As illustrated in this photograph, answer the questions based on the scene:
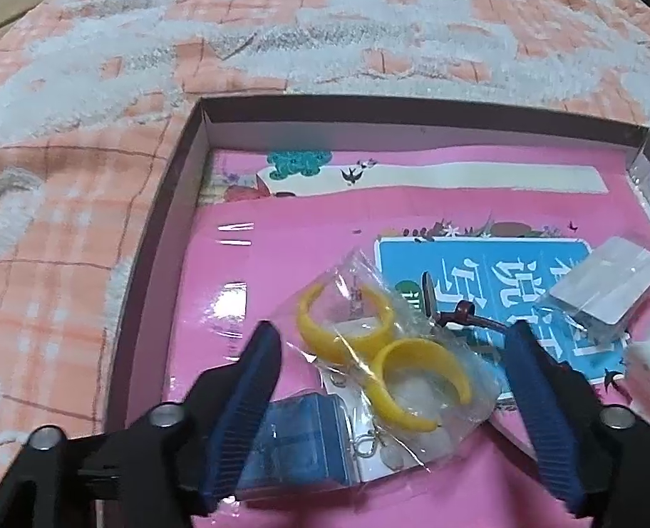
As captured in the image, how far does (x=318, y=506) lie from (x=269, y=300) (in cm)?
9.1

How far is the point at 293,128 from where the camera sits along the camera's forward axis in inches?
9.64

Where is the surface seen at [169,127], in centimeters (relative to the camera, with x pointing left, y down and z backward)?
(10.3, -8.5, -26.3)

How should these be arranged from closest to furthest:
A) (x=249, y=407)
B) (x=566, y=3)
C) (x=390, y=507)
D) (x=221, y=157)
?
(x=249, y=407) < (x=390, y=507) < (x=221, y=157) < (x=566, y=3)

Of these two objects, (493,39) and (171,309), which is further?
(493,39)

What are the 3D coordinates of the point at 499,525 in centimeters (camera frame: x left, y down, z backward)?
(-6.2, 10.2, -13.7)

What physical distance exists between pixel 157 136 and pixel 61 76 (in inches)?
6.98

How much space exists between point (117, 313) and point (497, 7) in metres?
0.513

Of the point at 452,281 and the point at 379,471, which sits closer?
the point at 379,471

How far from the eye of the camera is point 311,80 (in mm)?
306

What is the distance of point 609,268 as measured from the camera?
0.616 ft

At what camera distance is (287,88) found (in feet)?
0.974

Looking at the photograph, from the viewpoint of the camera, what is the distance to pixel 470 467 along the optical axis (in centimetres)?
15.2

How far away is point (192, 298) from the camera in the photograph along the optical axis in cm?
19.5

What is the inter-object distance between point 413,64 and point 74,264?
0.287m

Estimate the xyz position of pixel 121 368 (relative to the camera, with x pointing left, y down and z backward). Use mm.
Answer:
(73, 38, -141)

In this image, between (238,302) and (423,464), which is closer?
(423,464)

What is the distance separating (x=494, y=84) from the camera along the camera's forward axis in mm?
313

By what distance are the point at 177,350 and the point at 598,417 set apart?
0.160m

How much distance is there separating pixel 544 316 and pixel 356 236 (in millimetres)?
100

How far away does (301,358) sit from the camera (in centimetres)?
17.9

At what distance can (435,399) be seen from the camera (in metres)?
0.146

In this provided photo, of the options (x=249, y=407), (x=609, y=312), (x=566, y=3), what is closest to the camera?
(x=249, y=407)
